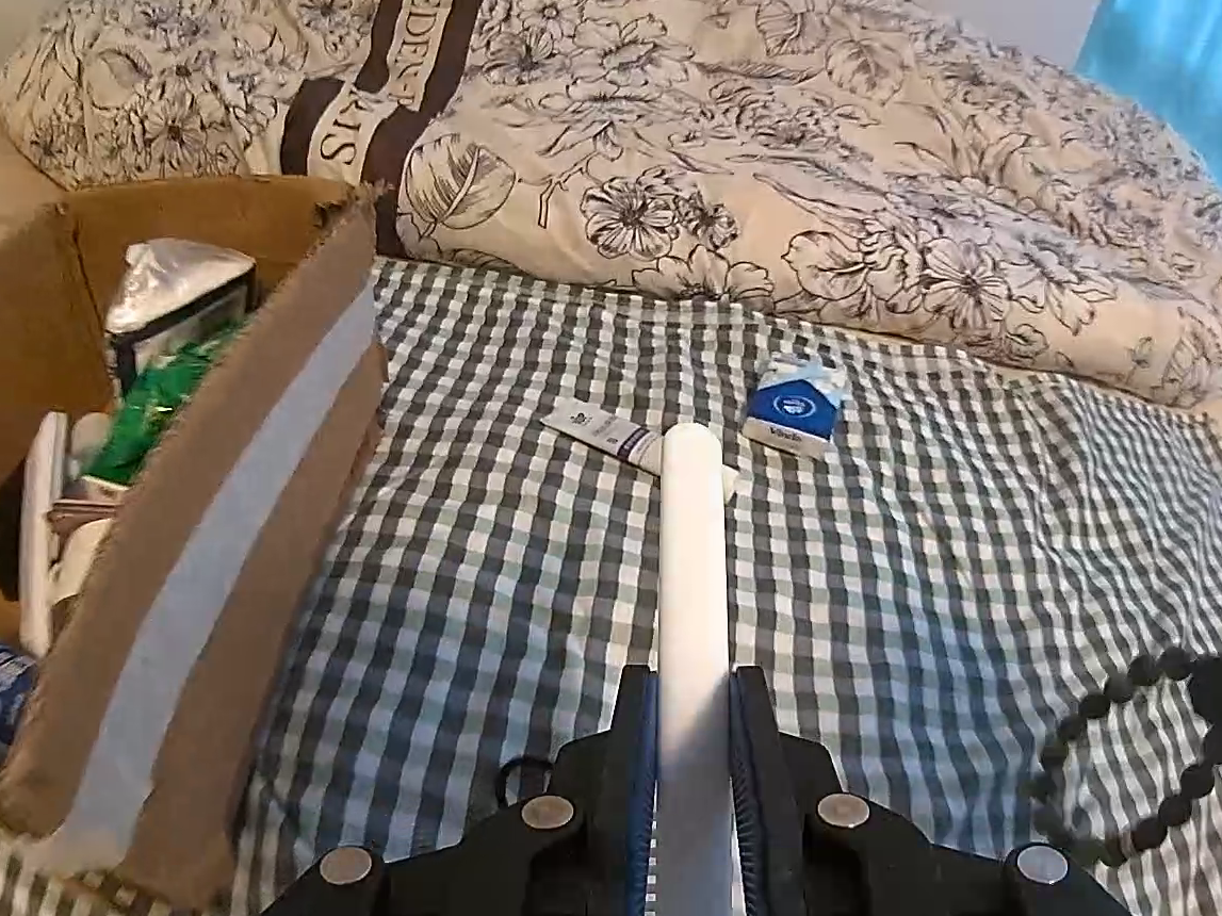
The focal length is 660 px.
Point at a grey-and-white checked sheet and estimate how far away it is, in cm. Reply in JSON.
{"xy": [978, 559], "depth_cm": 35.6}
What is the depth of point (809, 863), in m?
0.07
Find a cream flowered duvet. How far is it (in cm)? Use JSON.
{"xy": [713, 142], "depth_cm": 50.1}
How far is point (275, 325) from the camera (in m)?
0.18
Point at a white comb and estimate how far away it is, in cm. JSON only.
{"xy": [694, 559], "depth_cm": 12.3}
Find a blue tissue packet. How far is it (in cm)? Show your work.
Location: (796, 407)
Endpoints: (752, 391), (840, 416)
Apparent size = √((840 - 752)² + (416 - 391)²) = 91 px
True size ≈ 5.6 cm
Depth = focal length × true size / apparent size = 660 × 5.6 / 91 = 40.6 cm
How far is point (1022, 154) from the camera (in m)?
0.56
